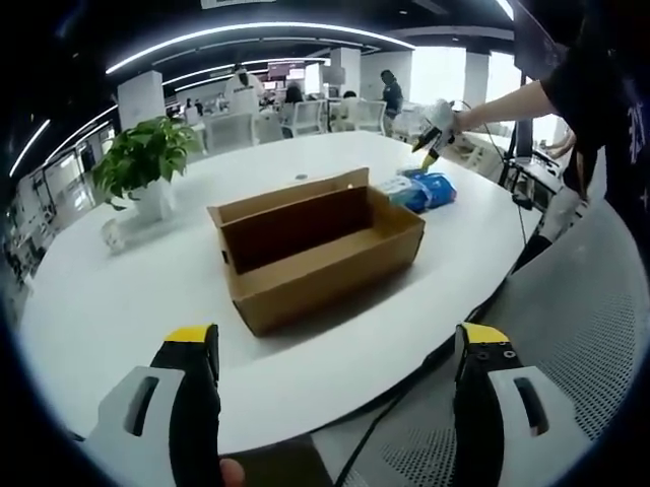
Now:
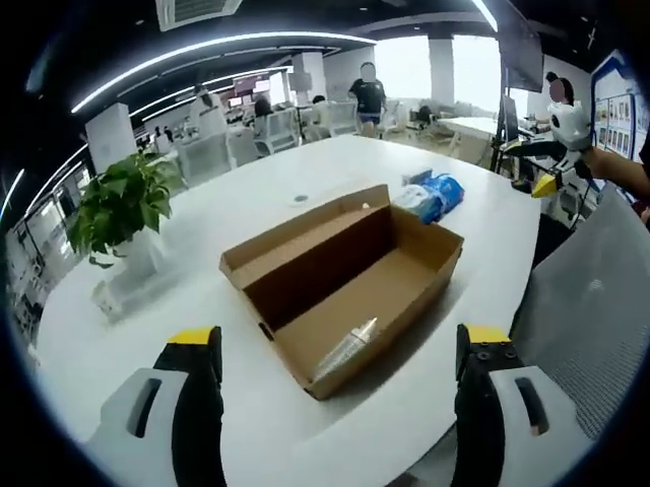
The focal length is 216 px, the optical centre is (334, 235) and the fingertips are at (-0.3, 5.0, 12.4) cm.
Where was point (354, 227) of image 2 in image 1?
[329, 198]
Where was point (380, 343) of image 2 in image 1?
[318, 288]
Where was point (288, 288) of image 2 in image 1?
[260, 237]
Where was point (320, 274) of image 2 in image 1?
[291, 232]
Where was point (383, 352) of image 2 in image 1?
[323, 303]
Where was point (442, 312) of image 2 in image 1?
[396, 287]
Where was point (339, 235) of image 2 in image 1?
[313, 201]
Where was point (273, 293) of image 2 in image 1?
[245, 238]
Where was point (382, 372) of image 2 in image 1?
[322, 324]
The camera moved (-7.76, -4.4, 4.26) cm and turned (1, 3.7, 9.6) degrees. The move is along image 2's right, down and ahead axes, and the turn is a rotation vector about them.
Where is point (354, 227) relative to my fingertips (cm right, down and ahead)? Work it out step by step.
Match in image 1: (329, 198)
Lens distortion: small
With the camera's turn undone = (329, 198) rotated by (-1, -3.7, -9.6) degrees = (309, 204)
Disparity in x = 309 - 354 = -45 px
Pixels from centre = 309 - 334 = -25 px
Depth = (focal length * move right - pixels from centre * move ahead) / disparity = (216 * (-7.76) - (-25) * 4.26) / (-45) = (-1676.16 - (-106.5)) / (-45) = -1569.66 / (-45) = 34.9 cm
Right of the camera = (x - centre x) * depth / focal length = (354 - 334) * 34.9 / 216 = 3.2 cm
Down from the camera = (y - centre y) * depth / focal length = (227 - 235) * 34.9 / 216 = -1.3 cm
From the fingertips = (right, down, depth) - fingertips = (3.2, -1.3, 34.9) - (-0.3, 5.0, 12.4) = (3.5, -6.3, 22.5) cm
Between the fingers? no
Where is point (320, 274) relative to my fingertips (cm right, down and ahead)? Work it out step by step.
Match in image 1: (291, 232)
Lens distortion: small
With the camera's turn undone = (291, 232) rotated by (-1, -3.7, -9.6) degrees = (277, 244)
Disparity in x = 277 - 320 = -43 px
Pixels from centre = 277 - 334 = -57 px
Depth = (focal length * move right - pixels from centre * move ahead) / disparity = (216 * (-7.76) - (-57) * 4.26) / (-43) = (-1676.16 - (-242.82)) / (-43) = -1433.34 / (-43) = 33.3 cm
Right of the camera = (x - centre x) * depth / focal length = (320 - 334) * 33.3 / 216 = -2.2 cm
Down from the camera = (y - centre y) * depth / focal length = (274 - 235) * 33.3 / 216 = 6.0 cm
From the fingertips = (right, down, depth) - fingertips = (-2.2, 6.0, 33.3) - (-0.3, 5.0, 12.4) = (-1.9, 1.0, 20.9) cm
Between the fingers? no
